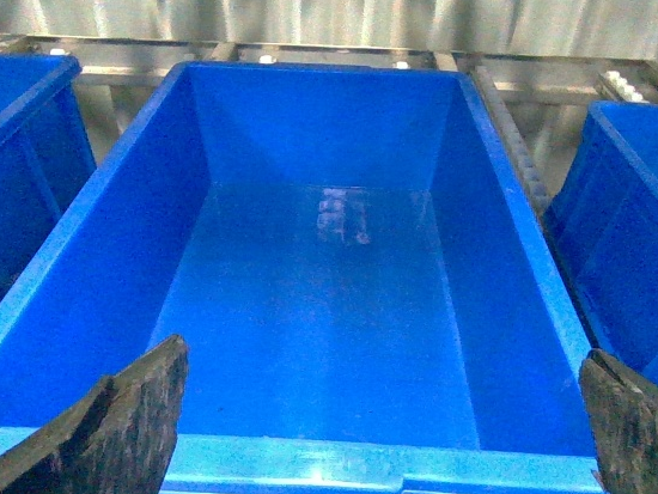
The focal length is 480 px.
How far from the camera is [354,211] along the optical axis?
0.66 metres

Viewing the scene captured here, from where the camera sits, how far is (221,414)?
16.55 inches

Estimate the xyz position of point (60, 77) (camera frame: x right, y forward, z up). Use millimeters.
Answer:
(-298, 532, 188)

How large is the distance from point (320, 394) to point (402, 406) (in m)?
0.08

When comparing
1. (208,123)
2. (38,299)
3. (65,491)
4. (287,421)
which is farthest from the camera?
(208,123)

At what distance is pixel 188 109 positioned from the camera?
60.1 centimetres

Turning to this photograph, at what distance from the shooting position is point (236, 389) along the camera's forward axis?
44.2 centimetres

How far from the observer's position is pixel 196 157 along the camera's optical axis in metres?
0.63

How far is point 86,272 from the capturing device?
0.36m

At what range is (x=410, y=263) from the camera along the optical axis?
580 mm

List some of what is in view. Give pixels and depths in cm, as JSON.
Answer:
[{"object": "empty bin", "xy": [314, 467], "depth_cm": 20.4}]

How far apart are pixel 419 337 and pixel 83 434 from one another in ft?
1.45

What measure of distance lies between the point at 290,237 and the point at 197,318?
165 mm

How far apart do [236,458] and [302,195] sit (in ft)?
1.68

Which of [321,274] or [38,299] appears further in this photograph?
[321,274]

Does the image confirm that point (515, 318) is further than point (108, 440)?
Yes

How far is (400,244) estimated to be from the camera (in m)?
0.61

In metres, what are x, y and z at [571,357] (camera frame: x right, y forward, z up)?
(0.137, 0.265, -0.062)
